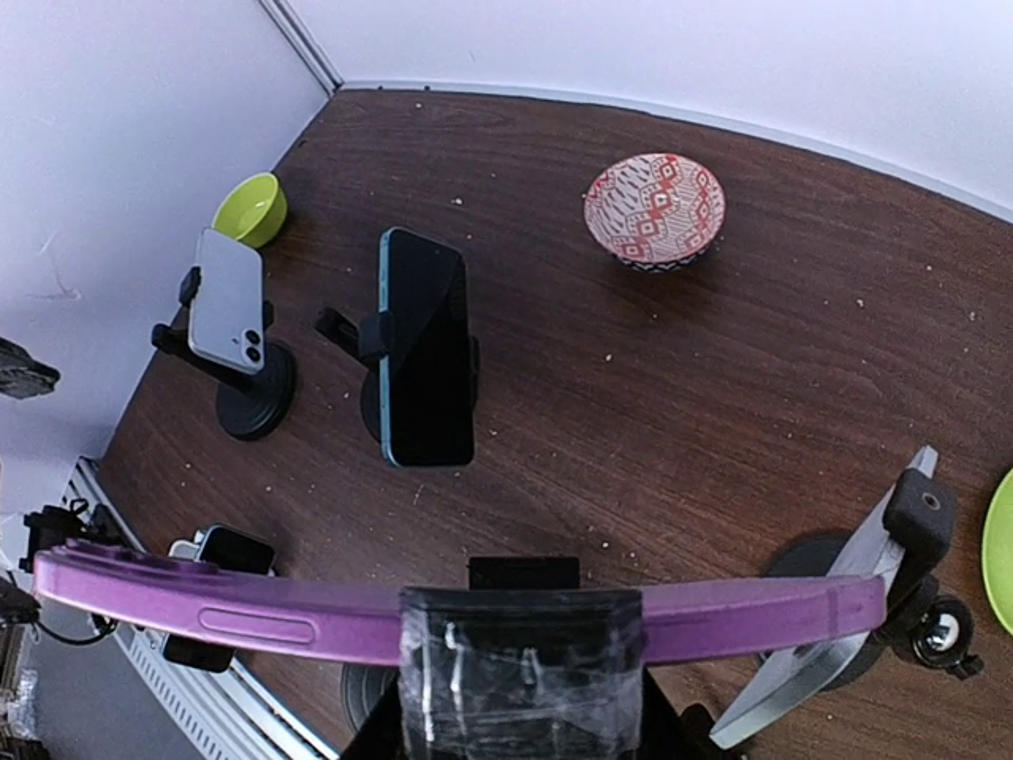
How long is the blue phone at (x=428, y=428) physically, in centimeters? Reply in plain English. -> Measured end to end, the blue phone at (x=428, y=428) is approximately 14.4 cm.
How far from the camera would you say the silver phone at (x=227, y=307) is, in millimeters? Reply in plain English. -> Measured from the camera, the silver phone at (x=227, y=307) is 409 mm away.
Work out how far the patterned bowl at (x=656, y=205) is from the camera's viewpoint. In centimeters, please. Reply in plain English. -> In this image, the depth of the patterned bowl at (x=656, y=205) is roughly 46.4 cm.
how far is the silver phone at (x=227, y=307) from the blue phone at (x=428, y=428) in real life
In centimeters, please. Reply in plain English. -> The distance of the blue phone at (x=428, y=428) from the silver phone at (x=227, y=307) is about 23.2 cm.
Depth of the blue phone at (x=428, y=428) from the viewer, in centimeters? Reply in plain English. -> The camera sees the blue phone at (x=428, y=428) at a depth of 31.4 cm.
